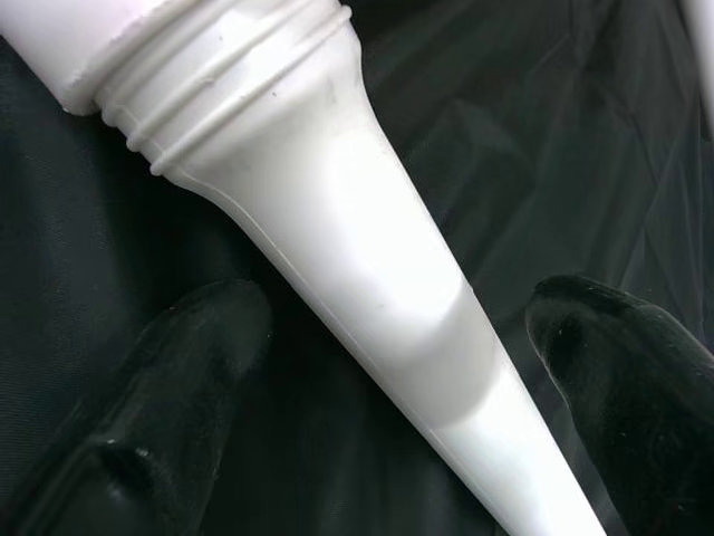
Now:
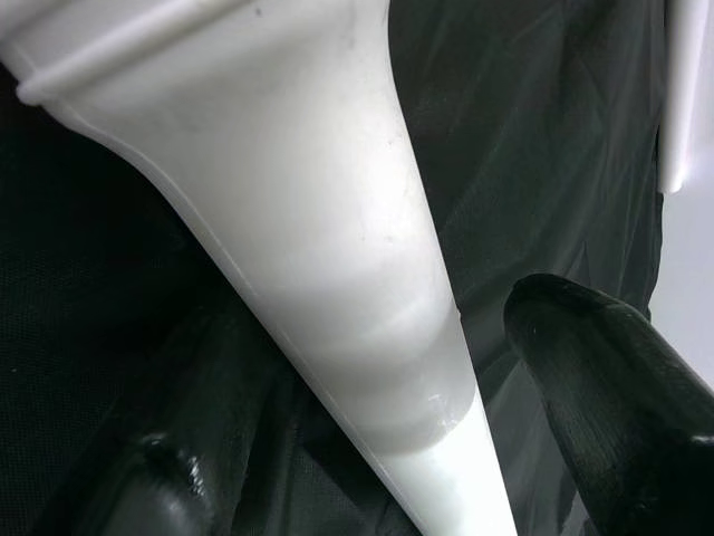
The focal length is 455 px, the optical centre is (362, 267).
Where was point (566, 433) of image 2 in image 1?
on the gripper
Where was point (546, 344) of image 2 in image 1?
on the gripper
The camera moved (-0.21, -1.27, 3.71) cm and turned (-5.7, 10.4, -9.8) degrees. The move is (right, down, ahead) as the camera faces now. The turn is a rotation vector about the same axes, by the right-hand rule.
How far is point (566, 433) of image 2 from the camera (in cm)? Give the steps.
Match in image 1: it moves with the camera, so can't triangulate
Depth ≈ 7.1 cm
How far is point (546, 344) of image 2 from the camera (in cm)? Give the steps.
Match in image 1: it moves with the camera, so can't triangulate
Depth ≈ 7.7 cm
